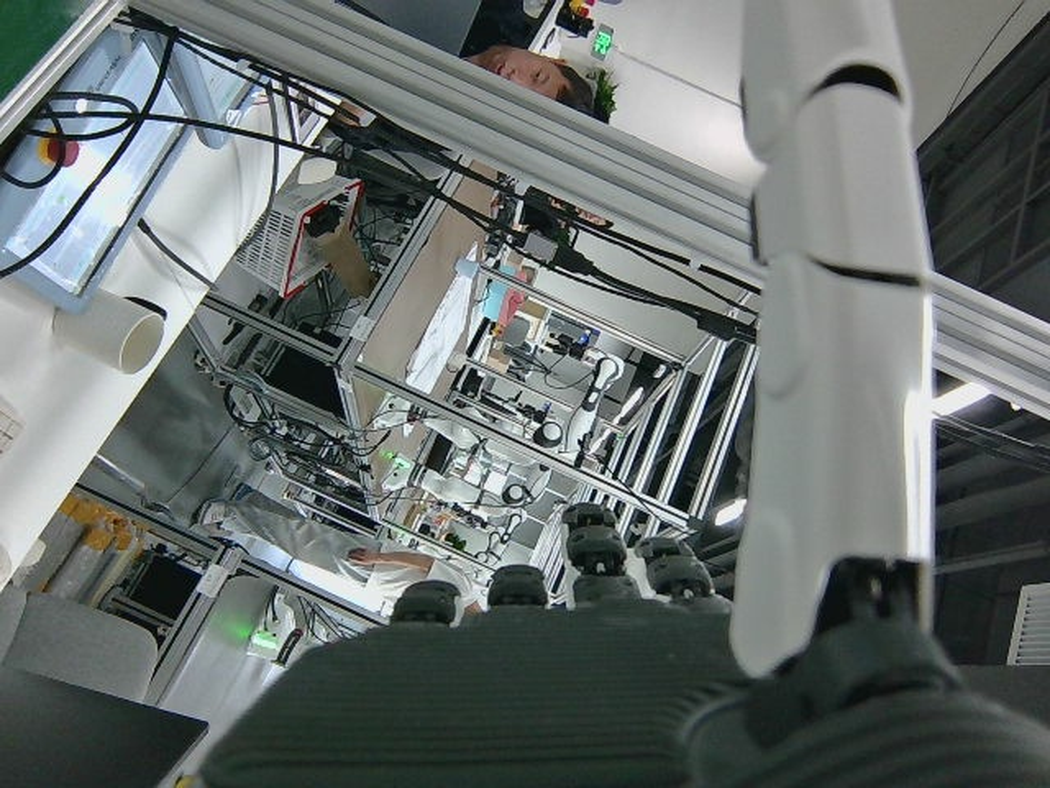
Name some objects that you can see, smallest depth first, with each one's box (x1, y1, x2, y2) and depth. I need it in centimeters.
1. black flat panel: [0, 667, 208, 788]; 65.7 cm
2. white cup: [52, 289, 164, 374]; 91.7 cm
3. gray chair: [0, 586, 158, 701]; 136.3 cm

